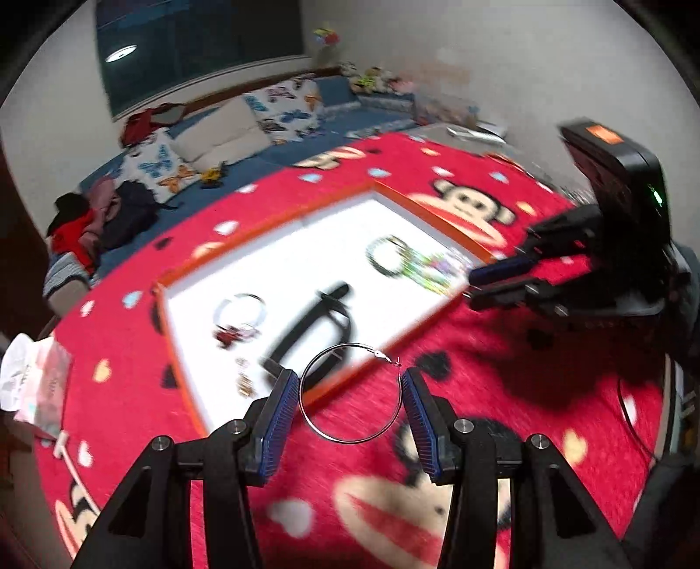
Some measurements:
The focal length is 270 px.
For this image, determine the depth of the point at 172,335. The depth is 0.204 m.
For this image, determine the depth of the point at 367,403. The depth is 0.190 m.
For this image, determine the depth of the point at 228,417. The depth is 0.180 m.
For this image, determine the depth of the point at 432,431. The depth is 0.079 m.
For this image, determine the depth of the point at 323,519. The depth is 0.137 m.
For this image, determine the depth of the point at 453,208. The depth is 0.346 m.
How much distance lies between the point at 330,307 and the point at 432,431, point to point? I get 0.153 m.
